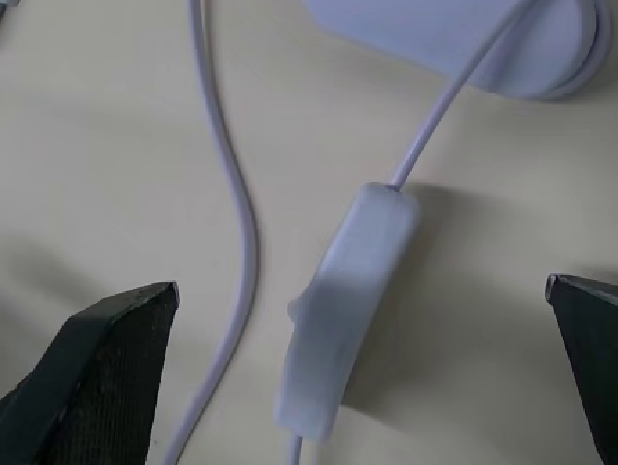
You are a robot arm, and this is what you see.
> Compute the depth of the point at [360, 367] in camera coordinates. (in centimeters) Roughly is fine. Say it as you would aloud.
Thirteen centimetres.
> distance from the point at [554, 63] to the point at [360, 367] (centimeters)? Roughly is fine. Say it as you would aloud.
Eight centimetres.
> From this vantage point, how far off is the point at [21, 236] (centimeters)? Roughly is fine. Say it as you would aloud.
Twenty-three centimetres.
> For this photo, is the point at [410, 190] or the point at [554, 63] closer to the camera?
The point at [554, 63].
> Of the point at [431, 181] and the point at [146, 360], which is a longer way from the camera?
The point at [431, 181].
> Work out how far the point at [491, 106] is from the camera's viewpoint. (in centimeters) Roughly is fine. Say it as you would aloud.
Twelve centimetres.
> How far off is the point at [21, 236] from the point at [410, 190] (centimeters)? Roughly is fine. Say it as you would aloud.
Seventeen centimetres.
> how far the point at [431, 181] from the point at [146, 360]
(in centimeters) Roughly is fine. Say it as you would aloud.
Eight centimetres.
